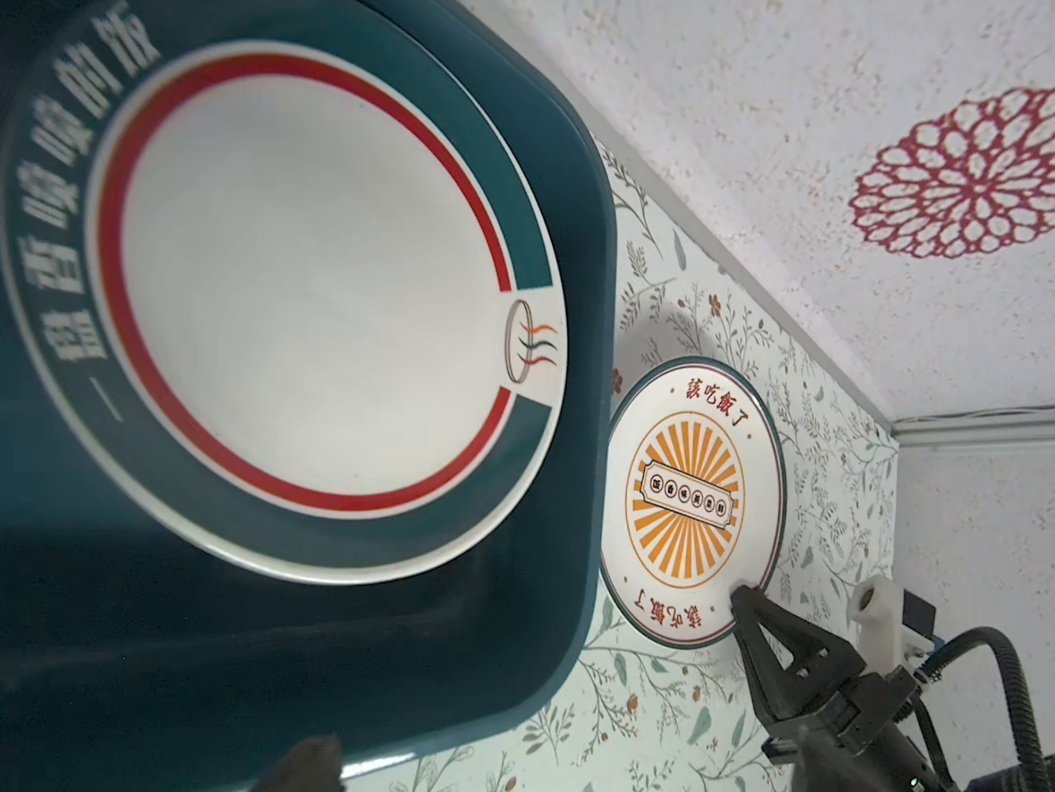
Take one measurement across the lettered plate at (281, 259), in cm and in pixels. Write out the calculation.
True size ≈ 18.0 cm
Edge pixels: (6, 283), (559, 283)
Size in pixels = 559 - 6 = 553 px
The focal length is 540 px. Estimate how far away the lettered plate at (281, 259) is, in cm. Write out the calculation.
Distance from the camera = focal length · true size / size in pixels = 540 · 18.0 / 553 = 17.6 cm
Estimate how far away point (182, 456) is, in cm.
15.2
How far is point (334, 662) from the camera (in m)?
0.220
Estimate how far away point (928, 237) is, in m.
0.461
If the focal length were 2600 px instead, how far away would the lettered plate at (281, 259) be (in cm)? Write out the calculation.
Distance from the camera = focal length · true size / size in pixels = 2600 · 18.0 / 553 = 84.6 cm
